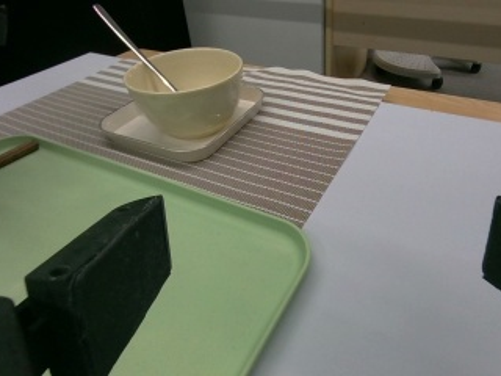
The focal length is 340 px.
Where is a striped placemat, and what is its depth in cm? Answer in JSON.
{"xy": [271, 169], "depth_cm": 32.5}
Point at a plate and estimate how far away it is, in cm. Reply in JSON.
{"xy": [140, 140], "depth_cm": 34.9}
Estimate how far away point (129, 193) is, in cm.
30.3
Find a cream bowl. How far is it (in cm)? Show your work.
Position in the image: (188, 113)
Edges: (129, 92), (238, 92)
Span in pixels = 238 - 129 = 109 px
Actual span ≈ 10.3 cm
Depth = focal length * actual span / span in pixels = 340 * 10.3 / 109 = 32.1 cm
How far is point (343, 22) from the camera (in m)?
1.41
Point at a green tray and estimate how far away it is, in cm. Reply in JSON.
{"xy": [38, 201], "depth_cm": 30.1}
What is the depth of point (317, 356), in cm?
19.2
